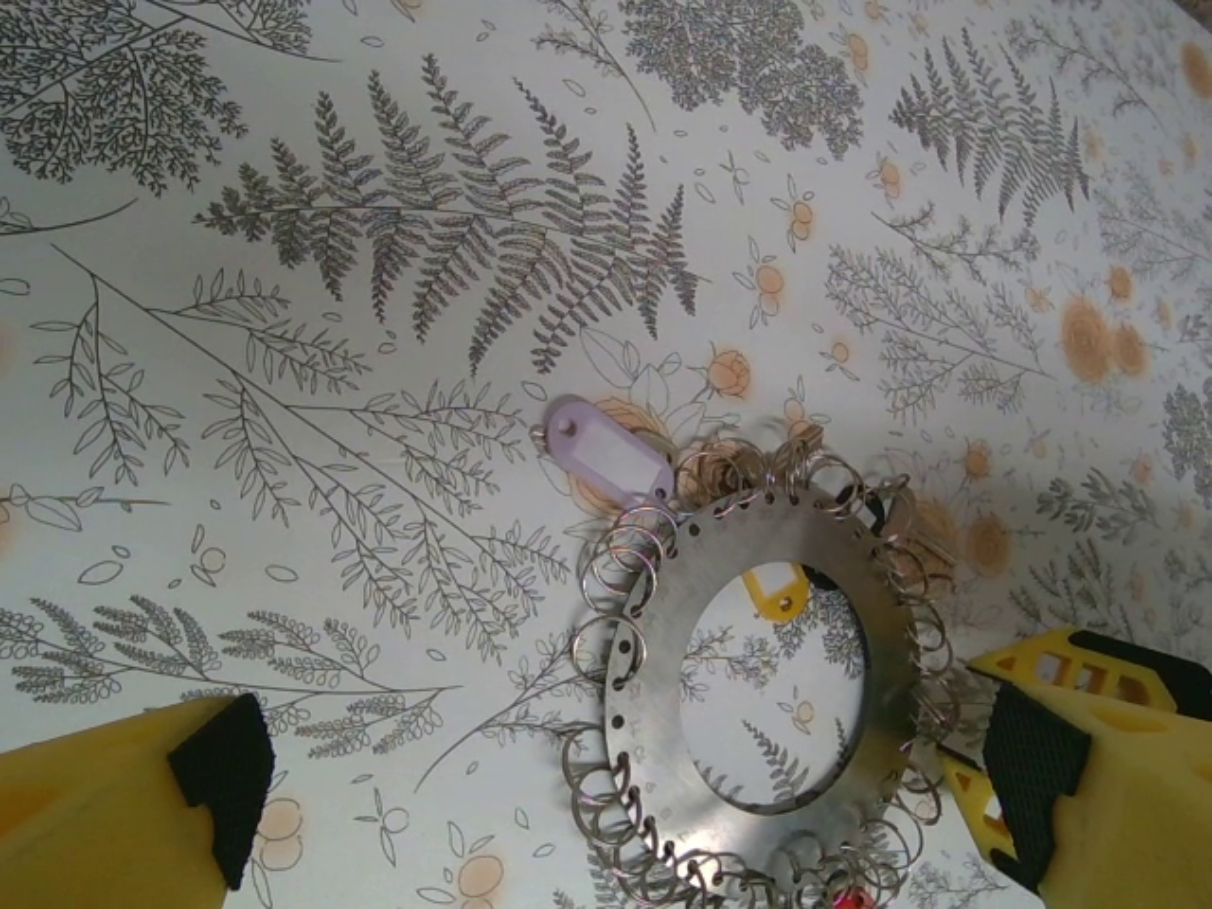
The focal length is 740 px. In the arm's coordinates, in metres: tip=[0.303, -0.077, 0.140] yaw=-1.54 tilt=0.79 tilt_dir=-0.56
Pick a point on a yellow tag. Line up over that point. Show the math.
Yellow tag: at (777, 586)
Going straight down, the gripper lands at: (400, 656)
Gap right in the picture ≈ 0.133 m
Gap up in the picture ≈ 0.017 m
Picture right, in the arm's axes = (cos(yaw), sin(yaw)) = (cos(-1.54), sin(-1.54)) = (0.031, -1.000)
Picture up, in the arm's axes = (-sin(yaw), cos(yaw)) = (1.000, 0.031)
Move = gap right × picture right + gap up × picture up = 0.133 × (0.031, -1.000) + 0.017 × (1.000, 0.031) = (0.021, -0.132) m
Target = tip + move = (0.303, -0.077) + (0.021, -0.132) = (0.324, -0.209) m
Distance to move = √(0.021² + (-0.132)²) = 0.134 m
Lined up before the move (within 0.02 m)? 0.134 ≥ 0.02, so no
